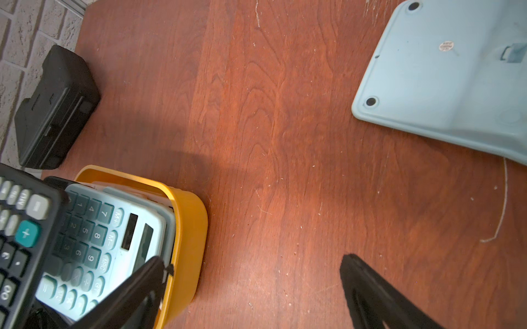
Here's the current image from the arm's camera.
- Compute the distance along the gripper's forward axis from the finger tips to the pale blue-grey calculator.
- 7.0 centimetres
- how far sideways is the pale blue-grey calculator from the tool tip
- 14.1 centimetres left
